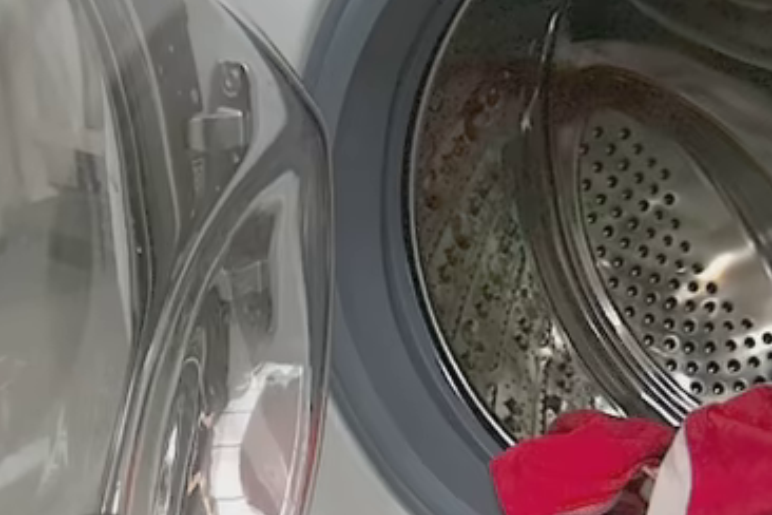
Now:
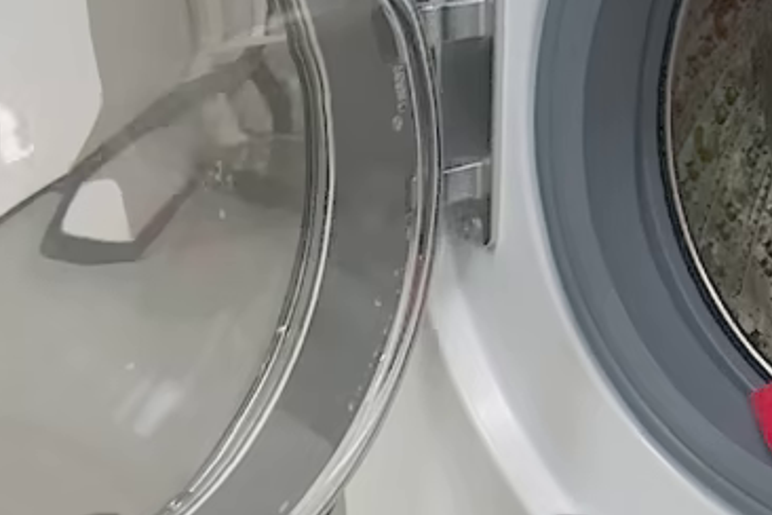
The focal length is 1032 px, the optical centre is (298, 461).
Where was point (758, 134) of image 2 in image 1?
[510, 223]
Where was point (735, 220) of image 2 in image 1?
[491, 300]
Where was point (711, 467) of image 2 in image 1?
out of view
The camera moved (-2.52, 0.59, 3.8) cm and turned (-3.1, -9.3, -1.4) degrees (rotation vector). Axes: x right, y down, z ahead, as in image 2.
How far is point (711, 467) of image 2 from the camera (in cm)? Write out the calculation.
Same point in image 1: out of view, so can't triangulate
Depth ~ 45.7 cm
